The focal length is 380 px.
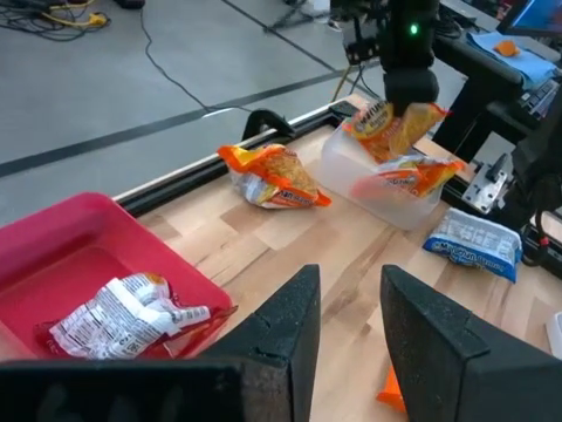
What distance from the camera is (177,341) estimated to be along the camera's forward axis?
0.291 m

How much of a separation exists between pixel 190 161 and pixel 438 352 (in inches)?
75.41

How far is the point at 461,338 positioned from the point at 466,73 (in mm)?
1021

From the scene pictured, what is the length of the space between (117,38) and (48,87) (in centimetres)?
78.2

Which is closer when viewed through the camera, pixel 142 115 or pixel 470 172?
pixel 470 172

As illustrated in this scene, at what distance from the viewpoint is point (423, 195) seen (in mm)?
507

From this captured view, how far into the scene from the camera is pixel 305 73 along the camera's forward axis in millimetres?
3068

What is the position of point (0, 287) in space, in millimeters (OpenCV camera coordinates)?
(-243, 67, 352)

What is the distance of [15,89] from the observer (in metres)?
1.973

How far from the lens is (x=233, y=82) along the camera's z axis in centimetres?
263.7

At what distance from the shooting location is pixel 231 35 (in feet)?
10.532

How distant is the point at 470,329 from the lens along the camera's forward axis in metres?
0.064

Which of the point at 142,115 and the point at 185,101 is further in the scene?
the point at 185,101

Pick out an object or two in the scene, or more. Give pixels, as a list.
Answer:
- clear bin (351, 176)

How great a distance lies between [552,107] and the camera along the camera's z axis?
1.631ft

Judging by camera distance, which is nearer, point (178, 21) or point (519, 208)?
point (519, 208)

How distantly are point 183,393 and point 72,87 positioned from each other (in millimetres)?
2437

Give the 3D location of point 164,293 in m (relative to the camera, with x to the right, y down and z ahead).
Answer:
(-0.099, 0.071, 0.336)
